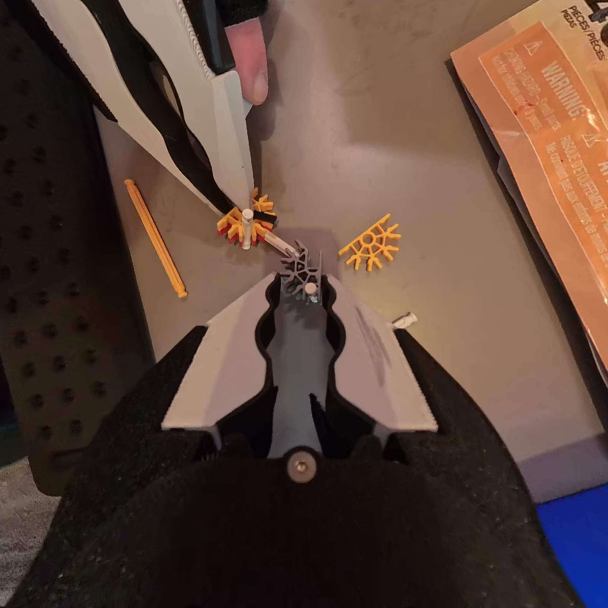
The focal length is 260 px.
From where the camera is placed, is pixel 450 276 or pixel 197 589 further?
pixel 450 276

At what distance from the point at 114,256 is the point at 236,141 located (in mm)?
117

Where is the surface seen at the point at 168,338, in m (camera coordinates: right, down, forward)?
(-0.094, 0.024, 0.177)

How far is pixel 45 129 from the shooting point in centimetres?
16.0

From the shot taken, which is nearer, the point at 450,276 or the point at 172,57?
the point at 172,57

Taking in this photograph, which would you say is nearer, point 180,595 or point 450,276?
point 180,595

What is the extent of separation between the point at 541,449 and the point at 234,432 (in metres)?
0.187

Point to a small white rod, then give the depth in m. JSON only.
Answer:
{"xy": [405, 319], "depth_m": 0.152}

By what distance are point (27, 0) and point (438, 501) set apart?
204 mm

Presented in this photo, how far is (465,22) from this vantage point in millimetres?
147

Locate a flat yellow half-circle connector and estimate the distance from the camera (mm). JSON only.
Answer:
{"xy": [370, 243], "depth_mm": 152}

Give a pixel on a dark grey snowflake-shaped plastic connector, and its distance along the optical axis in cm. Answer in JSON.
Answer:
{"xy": [301, 268], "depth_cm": 14.5}

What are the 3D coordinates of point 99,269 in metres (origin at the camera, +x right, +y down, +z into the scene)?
(-0.131, -0.022, 0.163)

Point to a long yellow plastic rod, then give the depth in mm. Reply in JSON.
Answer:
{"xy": [154, 238], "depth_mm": 170}

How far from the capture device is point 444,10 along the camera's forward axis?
5.85 inches

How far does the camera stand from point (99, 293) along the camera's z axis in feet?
0.531

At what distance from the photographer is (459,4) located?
148mm

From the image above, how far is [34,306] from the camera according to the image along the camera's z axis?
165 mm

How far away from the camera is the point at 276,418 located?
17.0 centimetres

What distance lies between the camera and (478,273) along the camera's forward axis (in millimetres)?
152

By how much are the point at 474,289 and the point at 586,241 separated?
53mm
